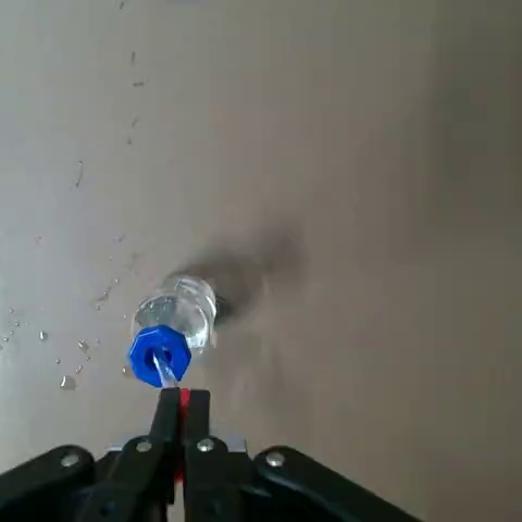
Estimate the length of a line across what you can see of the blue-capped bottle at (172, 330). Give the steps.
True size ≈ 5.6 cm
Opposite edges: (134, 325), (214, 336)
Size in the image = √((214 − 134)² + (336 − 325)²) = 81 px
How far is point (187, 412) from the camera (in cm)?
13.1
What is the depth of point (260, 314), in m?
0.346
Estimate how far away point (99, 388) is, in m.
0.366
